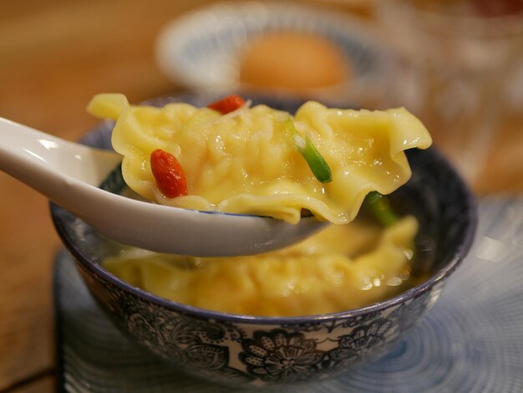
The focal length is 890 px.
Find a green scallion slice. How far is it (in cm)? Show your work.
Location: (307, 151)
Opposite edges: (284, 119), (330, 181)
Size in the image = √((330 − 284)² + (181 − 119)²) = 77 px
Physical size ≈ 1.8 cm
Depth = focal length × physical size / size in the image = 890 × 1.8 / 77 = 20.8 cm
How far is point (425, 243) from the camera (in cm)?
26.6
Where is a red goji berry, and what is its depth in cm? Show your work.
Location: (168, 174)
Opposite edges: (155, 150), (180, 196)
Size in the image = √((180 − 155)² + (196 − 150)²) = 52 px
Physical size ≈ 1.3 cm
Depth = focal length × physical size / size in the image = 890 × 1.3 / 52 = 22.2 cm
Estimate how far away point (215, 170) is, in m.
0.220
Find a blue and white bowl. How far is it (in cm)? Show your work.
Location: (281, 337)
Opposite edges: (114, 320), (459, 263)
Size in the image = √((459 − 114)² + (320 − 263)²) = 350 px
Physical size ≈ 8.3 cm
Depth = focal length × physical size / size in the image = 890 × 8.3 / 350 = 21.1 cm
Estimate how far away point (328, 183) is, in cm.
21.9
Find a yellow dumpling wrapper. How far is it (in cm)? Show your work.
Location: (266, 156)
Opposite edges: (113, 146), (426, 146)
Size in the image = 426 − 113 = 313 px
Physical size ≈ 7.8 cm
Depth = focal length × physical size / size in the image = 890 × 7.8 / 313 = 22.2 cm
